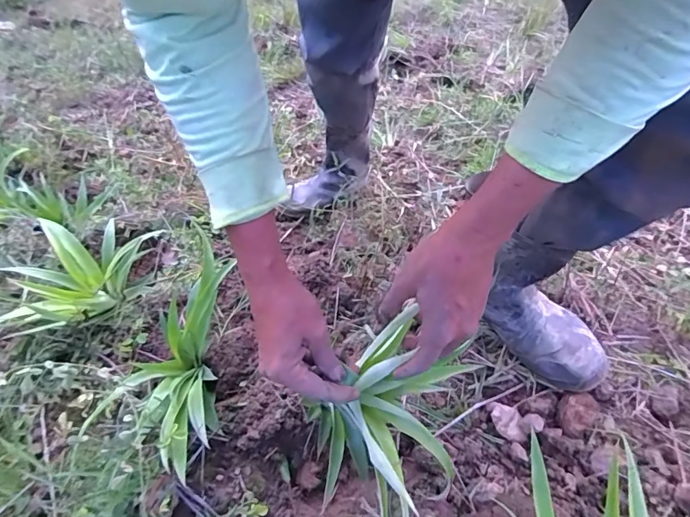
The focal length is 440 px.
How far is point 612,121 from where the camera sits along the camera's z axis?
0.982 feet

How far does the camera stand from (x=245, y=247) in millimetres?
400

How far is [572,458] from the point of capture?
600mm

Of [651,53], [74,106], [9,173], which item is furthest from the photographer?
[74,106]

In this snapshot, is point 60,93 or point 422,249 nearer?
point 422,249

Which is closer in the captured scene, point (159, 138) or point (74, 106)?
point (159, 138)

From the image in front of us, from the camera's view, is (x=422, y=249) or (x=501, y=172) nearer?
(x=501, y=172)

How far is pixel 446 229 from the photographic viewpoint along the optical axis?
0.369m

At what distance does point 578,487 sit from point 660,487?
9.6 cm

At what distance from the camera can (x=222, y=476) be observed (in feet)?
2.050

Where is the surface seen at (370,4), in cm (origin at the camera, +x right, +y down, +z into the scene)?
(3.3, -34.0, 58.3)

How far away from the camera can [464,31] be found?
1851mm

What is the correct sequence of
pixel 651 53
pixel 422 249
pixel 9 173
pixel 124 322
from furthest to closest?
1. pixel 9 173
2. pixel 124 322
3. pixel 422 249
4. pixel 651 53

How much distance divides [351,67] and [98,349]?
2.257ft

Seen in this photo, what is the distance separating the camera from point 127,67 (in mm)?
2317

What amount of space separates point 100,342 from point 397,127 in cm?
98.3

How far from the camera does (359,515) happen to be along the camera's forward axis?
0.612 meters

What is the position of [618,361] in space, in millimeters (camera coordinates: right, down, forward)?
(415, 157, 669)

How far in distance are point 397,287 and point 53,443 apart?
0.684m

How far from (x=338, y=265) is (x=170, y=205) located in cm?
43.9

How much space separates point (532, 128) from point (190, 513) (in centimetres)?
60.1

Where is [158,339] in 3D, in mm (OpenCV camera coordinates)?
(-353, 154, 817)

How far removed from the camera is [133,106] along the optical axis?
5.965 ft
